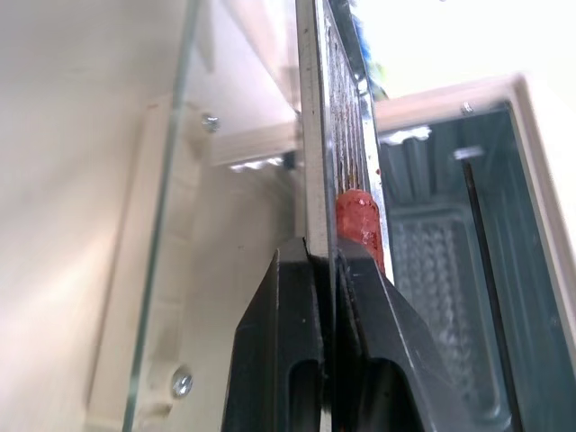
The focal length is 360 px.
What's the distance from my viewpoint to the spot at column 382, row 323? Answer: About 6.1 centimeters
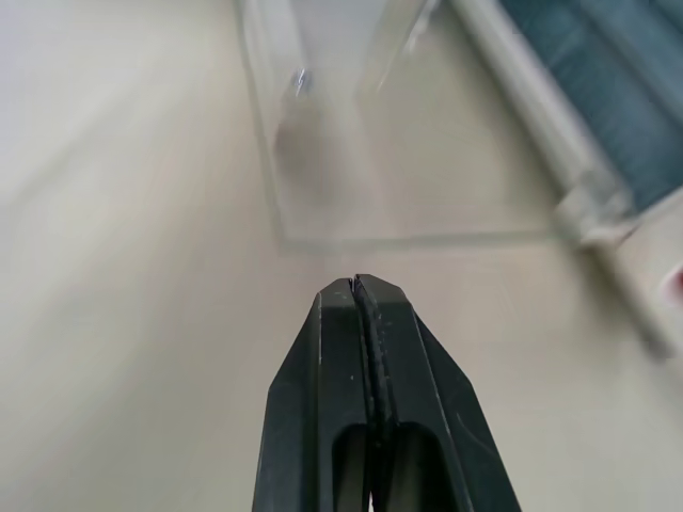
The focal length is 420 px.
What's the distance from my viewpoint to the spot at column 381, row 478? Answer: About 6.3 centimeters
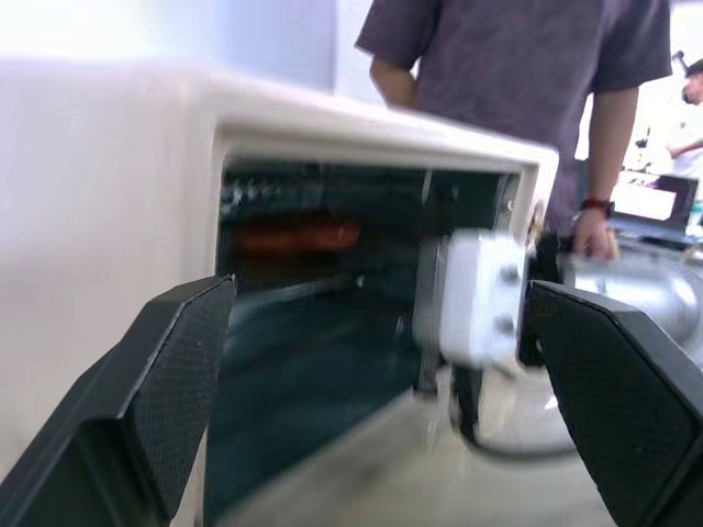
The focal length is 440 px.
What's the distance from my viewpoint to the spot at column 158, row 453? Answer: About 6.4 centimeters
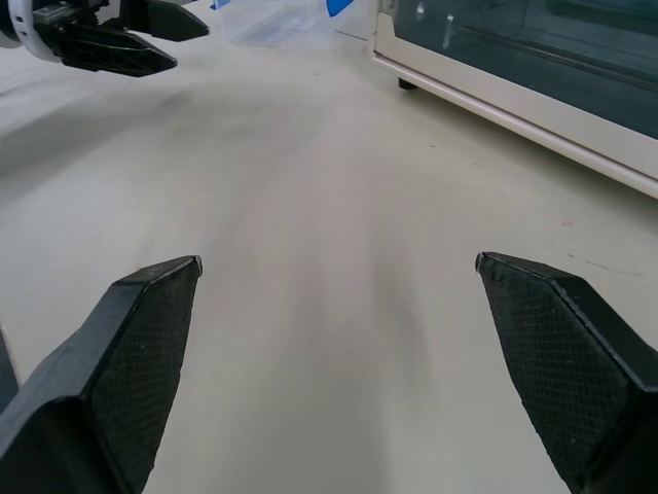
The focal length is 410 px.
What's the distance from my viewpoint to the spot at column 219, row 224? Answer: About 24.1 centimeters
